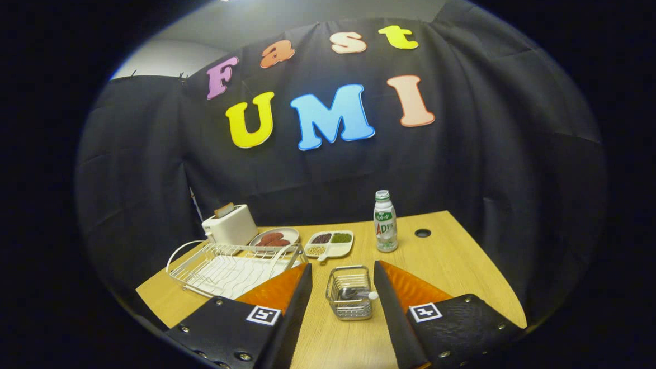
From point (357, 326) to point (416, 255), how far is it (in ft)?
0.914

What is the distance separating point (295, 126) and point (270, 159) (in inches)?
8.32

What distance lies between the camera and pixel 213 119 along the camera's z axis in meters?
0.849

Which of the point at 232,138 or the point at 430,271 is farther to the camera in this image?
the point at 232,138

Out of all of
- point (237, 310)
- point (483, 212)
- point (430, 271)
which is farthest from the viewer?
point (483, 212)

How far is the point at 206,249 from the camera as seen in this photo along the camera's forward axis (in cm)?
51.7

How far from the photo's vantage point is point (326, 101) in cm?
74.0

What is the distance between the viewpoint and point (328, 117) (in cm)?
75.5

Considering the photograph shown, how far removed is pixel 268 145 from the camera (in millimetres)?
832

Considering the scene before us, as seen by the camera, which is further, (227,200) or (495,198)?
(227,200)

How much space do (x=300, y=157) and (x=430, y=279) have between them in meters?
0.726

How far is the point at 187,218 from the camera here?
87.5 cm

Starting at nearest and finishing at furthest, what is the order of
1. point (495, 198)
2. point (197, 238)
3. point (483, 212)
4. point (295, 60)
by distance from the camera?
point (495, 198) → point (483, 212) → point (295, 60) → point (197, 238)

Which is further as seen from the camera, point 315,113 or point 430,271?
point 315,113

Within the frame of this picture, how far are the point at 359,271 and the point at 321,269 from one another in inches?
7.22

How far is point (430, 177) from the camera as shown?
72.5 centimetres

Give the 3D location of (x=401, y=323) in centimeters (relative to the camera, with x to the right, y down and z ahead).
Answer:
(3.2, 7.4, 5.5)

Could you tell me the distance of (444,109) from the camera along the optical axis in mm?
634

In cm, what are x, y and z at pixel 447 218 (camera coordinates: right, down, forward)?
(45.5, 14.5, 58.6)

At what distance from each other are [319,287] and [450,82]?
104.0 cm

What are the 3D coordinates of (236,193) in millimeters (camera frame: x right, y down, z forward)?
(-505, 52, 919)

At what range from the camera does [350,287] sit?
0.309 meters

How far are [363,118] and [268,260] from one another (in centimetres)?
72.2
